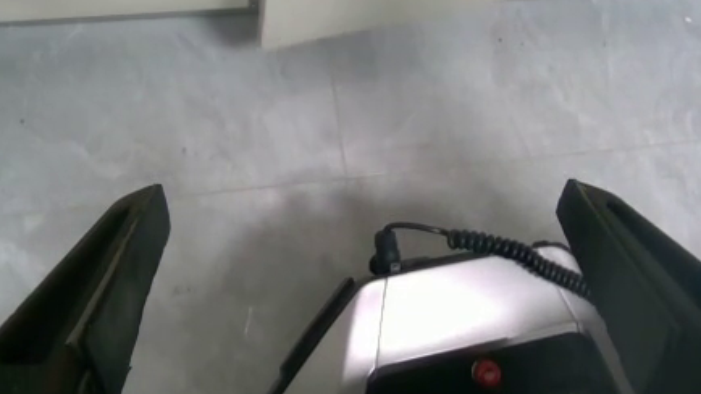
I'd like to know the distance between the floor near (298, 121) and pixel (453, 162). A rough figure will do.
Around 251 millimetres.

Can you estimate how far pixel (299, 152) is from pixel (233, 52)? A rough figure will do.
Around 181 millimetres.

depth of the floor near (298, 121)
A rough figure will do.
Around 806 millimetres.

